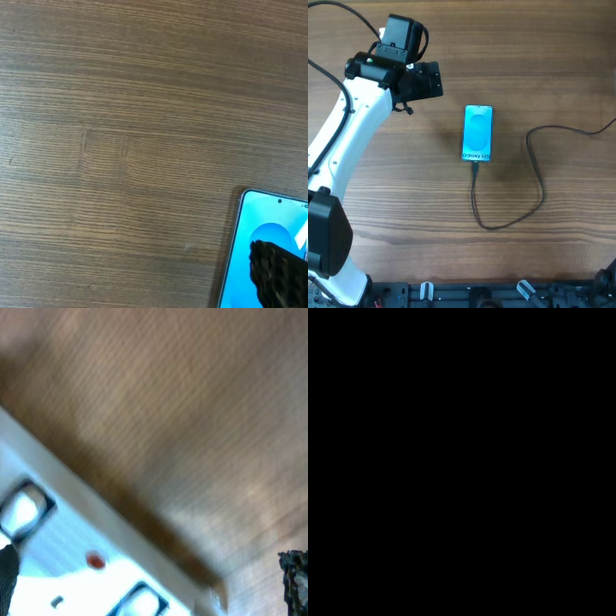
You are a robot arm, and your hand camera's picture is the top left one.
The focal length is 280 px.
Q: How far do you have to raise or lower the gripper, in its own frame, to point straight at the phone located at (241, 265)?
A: down by 12.5cm
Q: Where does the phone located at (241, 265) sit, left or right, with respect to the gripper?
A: right
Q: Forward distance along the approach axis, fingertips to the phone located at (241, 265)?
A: 10.9cm
